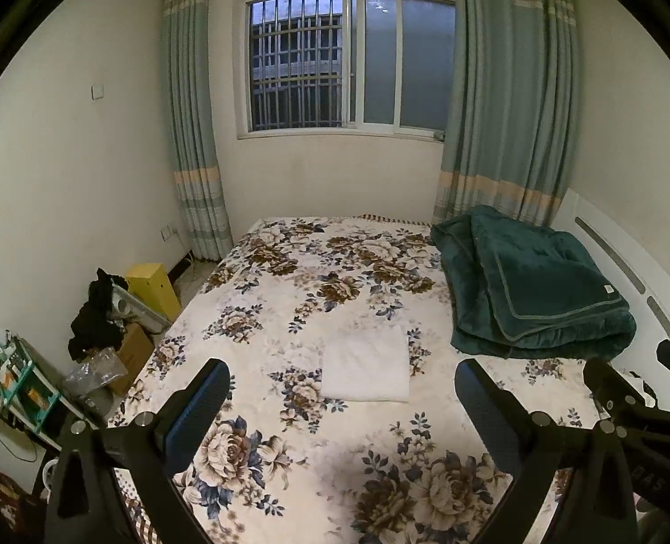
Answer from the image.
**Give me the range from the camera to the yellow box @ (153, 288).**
137 centimetres

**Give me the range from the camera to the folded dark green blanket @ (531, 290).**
68 centimetres

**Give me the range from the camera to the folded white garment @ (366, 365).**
79 centimetres

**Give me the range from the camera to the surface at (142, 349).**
122 centimetres

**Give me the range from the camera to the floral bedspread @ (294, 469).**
52 centimetres

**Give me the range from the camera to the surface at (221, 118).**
154 centimetres

